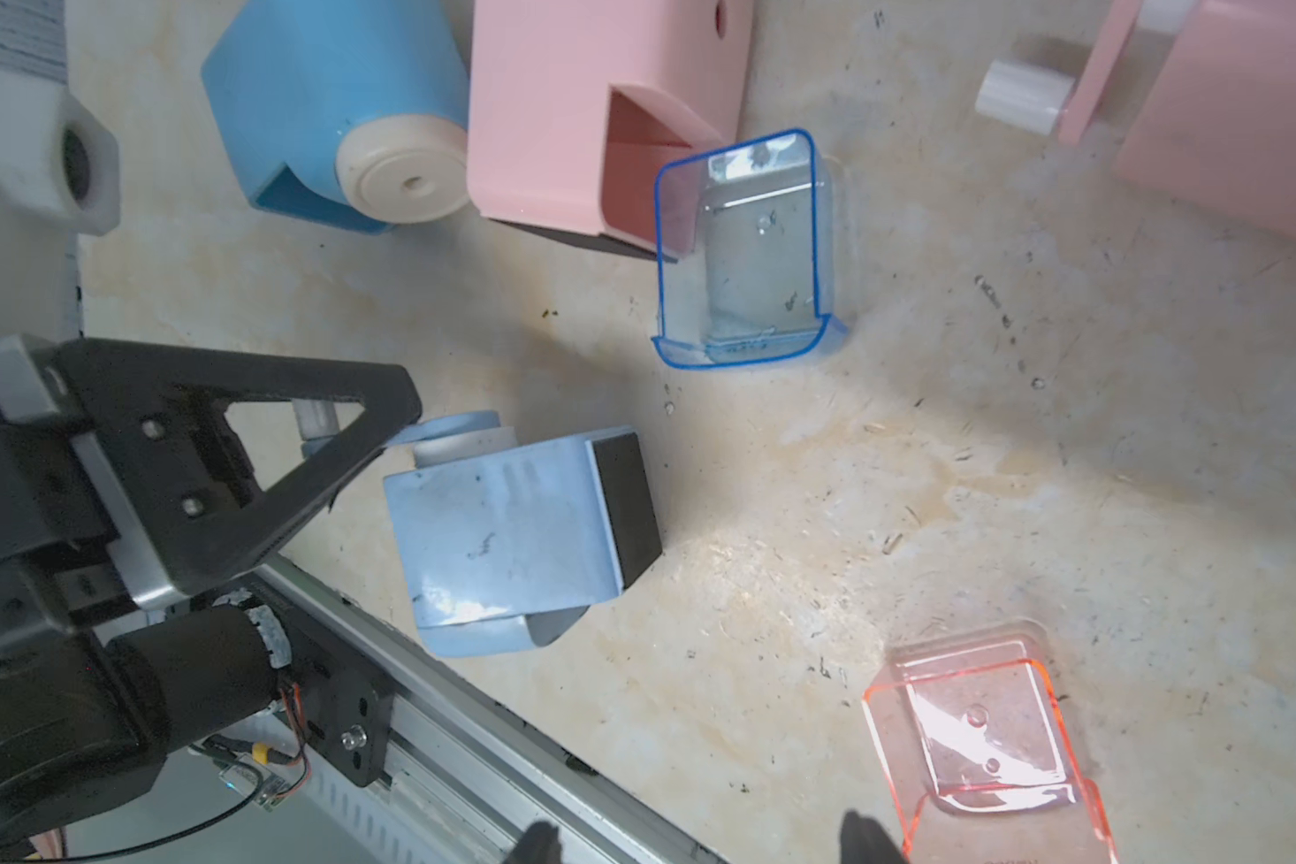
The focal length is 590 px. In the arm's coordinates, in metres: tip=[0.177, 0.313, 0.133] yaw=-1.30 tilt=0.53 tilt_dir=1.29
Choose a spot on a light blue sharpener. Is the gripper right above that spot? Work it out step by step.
Light blue sharpener: pixel (503, 528)
Spot straight below the gripper: (867, 591)
Error right in the picture ≈ -0.106 m
Error up in the picture ≈ 0.020 m
Picture right, in the arm's axes = (cos(yaw), sin(yaw)) = (cos(-1.30), sin(-1.30)) = (0.267, -0.964)
Picture up, in the arm's axes = (-sin(yaw), cos(yaw)) = (0.964, 0.267)
Move = error right × picture right + error up × picture up = -0.106 × (0.267, -0.964) + 0.020 × (0.964, 0.267) = (-0.009, 0.108) m
Target = tip + move = (0.177, 0.313) + (-0.009, 0.108) = (0.168, 0.421) m
Distance to move = √((-0.009)² + 0.108²) = 0.108 m
Lined up (within 0.02 m)? 0.108 ≥ 0.02, so no
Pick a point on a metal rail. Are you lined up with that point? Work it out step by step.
Metal rail: pixel (606, 813)
Spot straight below the gripper: (867, 591)
Error right in the picture ≈ -0.110 m
Error up in the picture ≈ -0.117 m
Picture right, in the arm's axes = (cos(yaw), sin(yaw)) = (cos(-1.30), sin(-1.30)) = (0.267, -0.964)
Picture up, in the arm's axes = (-sin(yaw), cos(yaw)) = (0.964, 0.267)
Move = error right × picture right + error up × picture up = -0.110 × (0.267, -0.964) + (-0.117) × (0.964, 0.267) = (-0.142, 0.075) m
Target = tip + move = (0.177, 0.313) + (-0.142, 0.075) = (0.035, 0.388) m
Distance to move = √((-0.142)² + 0.075²) = 0.161 m
Lined up (within 0.02 m)? 0.161 ≥ 0.02, so no
